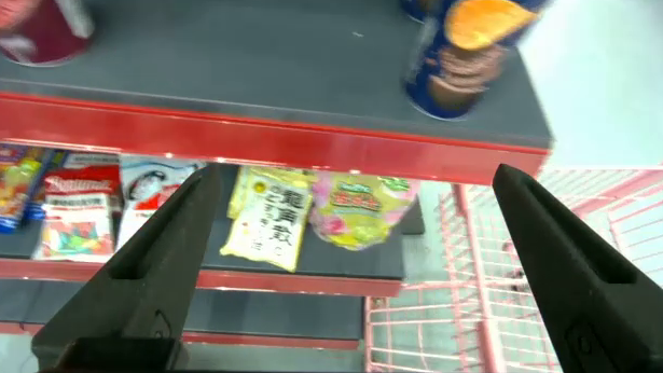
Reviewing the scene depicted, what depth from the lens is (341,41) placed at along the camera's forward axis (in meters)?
0.329

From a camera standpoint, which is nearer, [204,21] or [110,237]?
[204,21]

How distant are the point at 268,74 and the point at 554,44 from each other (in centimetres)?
231.1

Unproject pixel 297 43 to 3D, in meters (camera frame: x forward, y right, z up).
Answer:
(0.318, -0.031, 0.127)

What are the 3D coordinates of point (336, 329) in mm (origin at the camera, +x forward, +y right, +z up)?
(959, 13, -389)

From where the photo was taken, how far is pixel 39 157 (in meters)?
0.641

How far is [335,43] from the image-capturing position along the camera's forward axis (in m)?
0.326

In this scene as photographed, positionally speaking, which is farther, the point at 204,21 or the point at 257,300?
the point at 257,300

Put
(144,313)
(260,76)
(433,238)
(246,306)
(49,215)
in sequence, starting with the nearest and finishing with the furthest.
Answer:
(144,313)
(260,76)
(49,215)
(246,306)
(433,238)

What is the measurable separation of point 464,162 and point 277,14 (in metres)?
0.221

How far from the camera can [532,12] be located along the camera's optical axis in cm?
21.2

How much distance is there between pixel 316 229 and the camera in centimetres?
65.7

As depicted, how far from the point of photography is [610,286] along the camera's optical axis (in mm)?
77

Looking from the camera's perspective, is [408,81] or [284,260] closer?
[408,81]

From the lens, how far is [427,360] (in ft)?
3.417

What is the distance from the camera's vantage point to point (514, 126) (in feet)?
0.958

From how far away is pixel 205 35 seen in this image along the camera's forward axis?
307 millimetres

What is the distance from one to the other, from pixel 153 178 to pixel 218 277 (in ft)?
0.694

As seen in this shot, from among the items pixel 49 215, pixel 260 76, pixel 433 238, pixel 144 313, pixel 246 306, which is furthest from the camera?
pixel 433 238

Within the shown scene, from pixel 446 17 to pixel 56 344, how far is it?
24.7cm

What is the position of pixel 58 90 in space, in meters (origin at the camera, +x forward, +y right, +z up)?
(0.254, -0.197, 0.070)

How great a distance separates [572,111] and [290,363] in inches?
73.45

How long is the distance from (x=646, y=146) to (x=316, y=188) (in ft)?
6.834
